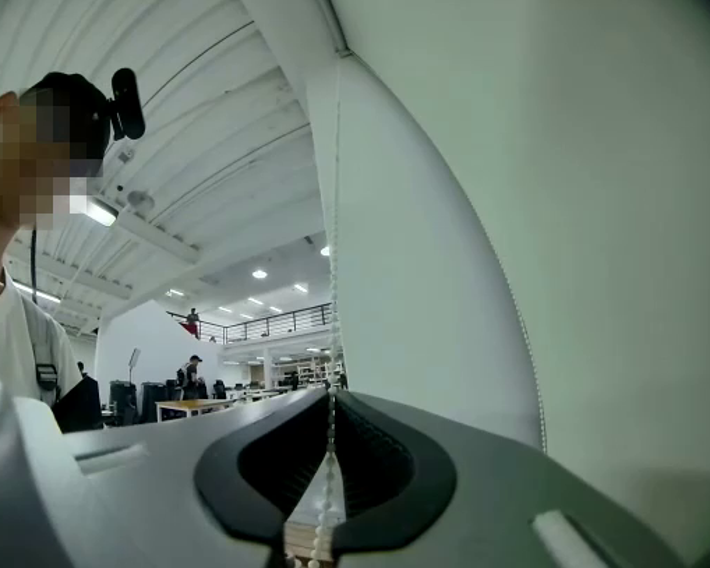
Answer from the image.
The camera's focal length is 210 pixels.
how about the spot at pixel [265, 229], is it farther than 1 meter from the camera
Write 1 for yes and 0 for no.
1
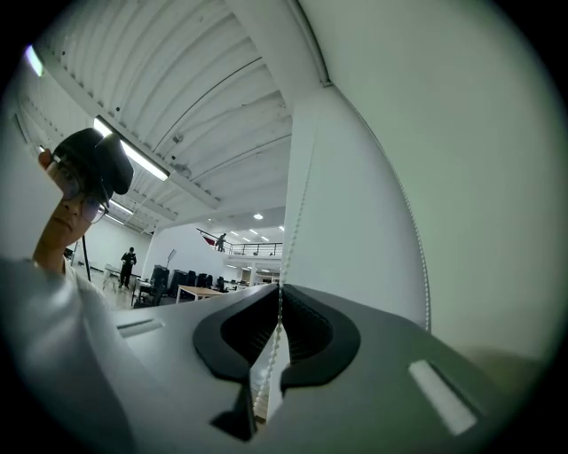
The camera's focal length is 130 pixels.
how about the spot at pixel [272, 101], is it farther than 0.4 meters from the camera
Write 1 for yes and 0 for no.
1
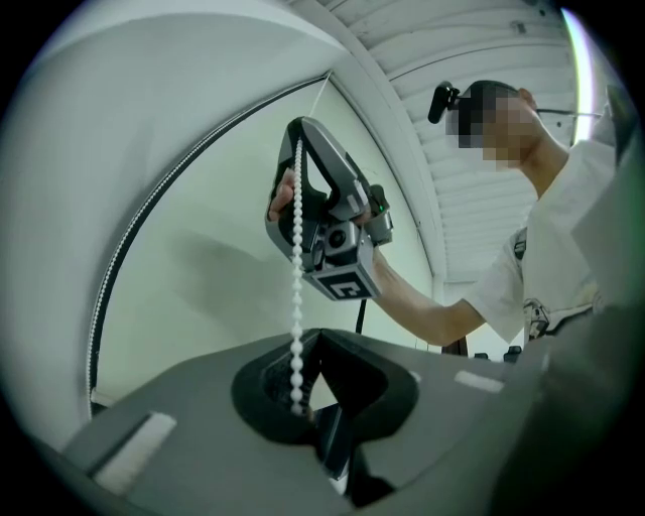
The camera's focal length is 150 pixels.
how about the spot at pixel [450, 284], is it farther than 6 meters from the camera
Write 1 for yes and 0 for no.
0
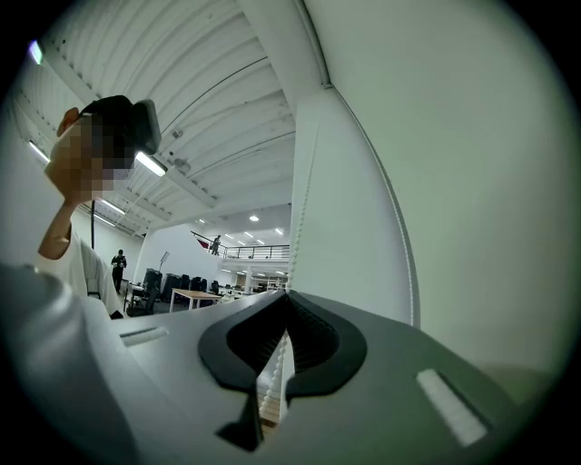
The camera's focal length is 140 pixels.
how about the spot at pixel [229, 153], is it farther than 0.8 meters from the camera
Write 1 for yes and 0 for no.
1
